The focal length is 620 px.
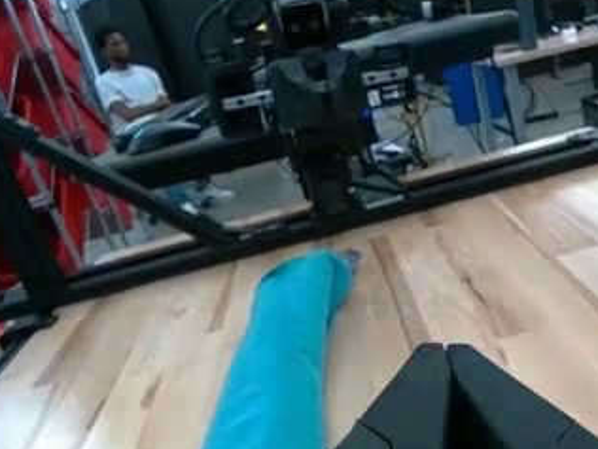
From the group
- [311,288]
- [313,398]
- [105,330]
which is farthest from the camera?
[105,330]

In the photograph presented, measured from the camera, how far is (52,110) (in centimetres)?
386.5

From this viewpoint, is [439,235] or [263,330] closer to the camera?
[263,330]

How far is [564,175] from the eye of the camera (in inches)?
29.76

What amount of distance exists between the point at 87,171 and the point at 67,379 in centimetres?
31.2

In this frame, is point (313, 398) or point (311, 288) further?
point (311, 288)

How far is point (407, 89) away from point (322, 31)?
0.318ft

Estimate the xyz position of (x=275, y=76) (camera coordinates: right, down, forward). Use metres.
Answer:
(-0.018, -0.130, 0.566)

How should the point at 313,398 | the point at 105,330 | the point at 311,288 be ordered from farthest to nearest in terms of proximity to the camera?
the point at 105,330 > the point at 311,288 > the point at 313,398

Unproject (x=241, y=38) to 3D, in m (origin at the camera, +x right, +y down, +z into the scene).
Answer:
(-0.055, -0.188, 0.658)

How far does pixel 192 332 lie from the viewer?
61.8cm

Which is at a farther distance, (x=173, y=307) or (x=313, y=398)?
(x=173, y=307)

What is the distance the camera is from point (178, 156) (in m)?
1.182

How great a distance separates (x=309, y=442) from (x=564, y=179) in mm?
549

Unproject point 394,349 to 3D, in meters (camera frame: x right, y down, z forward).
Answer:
(0.074, 0.097, 0.465)

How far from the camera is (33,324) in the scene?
78.2cm

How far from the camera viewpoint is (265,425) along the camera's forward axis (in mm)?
348

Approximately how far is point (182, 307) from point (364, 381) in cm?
30.8

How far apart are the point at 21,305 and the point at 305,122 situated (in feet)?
1.574

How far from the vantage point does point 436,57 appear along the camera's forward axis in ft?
3.674

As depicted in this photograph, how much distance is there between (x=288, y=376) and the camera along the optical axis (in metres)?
0.396

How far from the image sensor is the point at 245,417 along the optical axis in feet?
1.187

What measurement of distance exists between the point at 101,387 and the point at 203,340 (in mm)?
96
